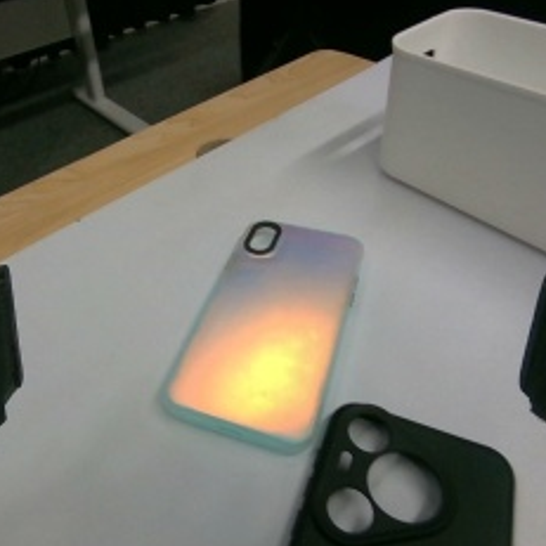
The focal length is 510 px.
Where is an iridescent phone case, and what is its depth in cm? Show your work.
Location: (268, 332)
Opposite edges: (205, 310), (334, 349)
Span in the image = sqrt((334 - 205)**2 + (349 - 310)**2) = 135 px
Actual span ~ 7.2 cm
Distance = focal length * actual span / span in the image = 510 * 7.2 / 135 = 27.2 cm
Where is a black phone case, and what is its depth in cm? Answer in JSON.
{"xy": [407, 488], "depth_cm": 20.7}
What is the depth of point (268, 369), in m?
0.251
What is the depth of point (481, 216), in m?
0.327
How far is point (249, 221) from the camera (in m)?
0.344
